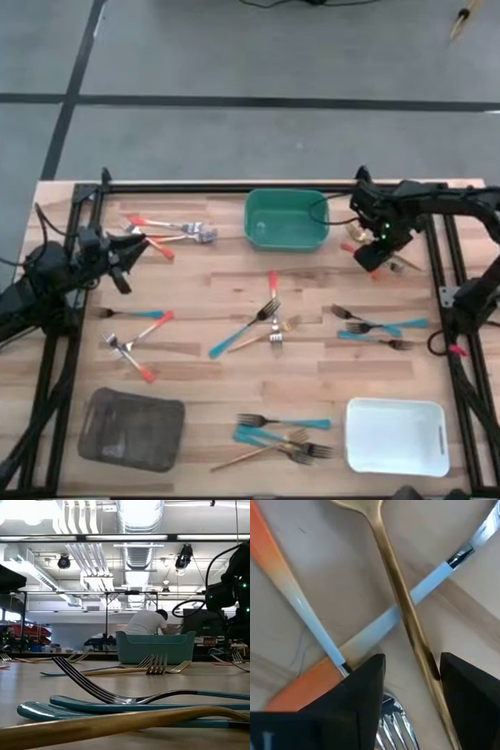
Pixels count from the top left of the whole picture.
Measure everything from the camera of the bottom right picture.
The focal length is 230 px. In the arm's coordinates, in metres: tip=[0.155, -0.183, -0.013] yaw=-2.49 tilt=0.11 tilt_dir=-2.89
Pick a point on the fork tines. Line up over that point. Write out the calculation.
Fork tines: at (395, 724)
Where the gripper would land: (417, 664)
Gap right in the image ≈ -0.009 m
Gap up in the image ≈ -0.038 m
Image right, in the arm's axes = (cos(yaw), sin(yaw)) = (cos(-2.49), sin(-2.49)) = (-0.795, -0.606)
Image up, in the arm's axes = (-sin(yaw), cos(yaw)) = (0.606, -0.795)
Move = gap right × image right + gap up × image up = -0.009 × (-0.795, -0.606) + (-0.038) × (0.606, -0.795) = (-0.016, 0.036) m
New position = tip + move = (0.155, -0.183) + (-0.016, 0.036) = (0.139, -0.147) m
Distance to move = √((-0.016)² + 0.036²) = 0.039 m
Lined up before moving (within 0.02 m)? 0.039 ≥ 0.02, so no
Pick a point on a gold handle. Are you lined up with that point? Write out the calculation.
Gold handle: at (400, 591)
Where the gripper would land: (417, 664)
Gap right in the image ≈ -0.009 m
Gap up in the image ≈ 0.037 m
Image right, in the arm's axes = (cos(yaw), sin(yaw)) = (cos(-2.49), sin(-2.49)) = (-0.795, -0.606)
Image up, in the arm's axes = (-sin(yaw), cos(yaw)) = (0.606, -0.795)
Move = gap right × image right + gap up × image up = -0.009 × (-0.795, -0.606) + 0.037 × (0.606, -0.795) = (0.030, -0.024) m
New position = tip + move = (0.155, -0.183) + (0.030, -0.024) = (0.185, -0.207) m
Distance to move = √(0.030² + (-0.024)²) = 0.038 m
Lined up (within 0.02 m)? 0.038 ≥ 0.02, so no
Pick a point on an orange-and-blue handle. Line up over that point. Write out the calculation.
Orange-and-blue handle: at (284, 577)
Where the gripper would land: (417, 664)
Gap right in the image ≈ -0.051 m
Gap up in the image ≈ 0.043 m
Image right, in the arm's axes = (cos(yaw), sin(yaw)) = (cos(-2.49), sin(-2.49)) = (-0.795, -0.606)
Image up, in the arm's axes = (-sin(yaw), cos(yaw)) = (0.606, -0.795)
Move = gap right × image right + gap up × image up = -0.051 × (-0.795, -0.606) + 0.043 × (0.606, -0.795) = (0.067, -0.003) m
New position = tip + move = (0.155, -0.183) + (0.067, -0.003) = (0.222, -0.186) m
Distance to move = √(0.067² + (-0.003)²) = 0.067 m
Lined up before moving (within 0.02 m)? 0.067 ≥ 0.02, so no
